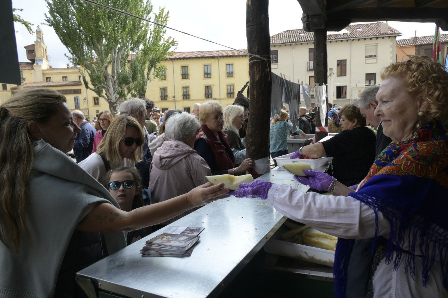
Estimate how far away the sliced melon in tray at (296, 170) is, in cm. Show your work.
Endpoints: (282, 166), (311, 168)
Physical size ≈ 22.3 cm
Size in the image = √((311 − 282)² + (168 − 166)²) = 29 px
Focal length ≈ 310 px
Depth = focal length × physical size / size in the image = 310 × 22.3 / 29 = 238.4 cm
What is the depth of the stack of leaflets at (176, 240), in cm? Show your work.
Endpoints: (140, 253), (204, 228)
Physical size ≈ 38.7 cm
Size in the image = √((204 − 140)² + (253 − 228)²) = 69 px
Depth = focal length × physical size / size in the image = 310 × 38.7 / 69 = 173.9 cm
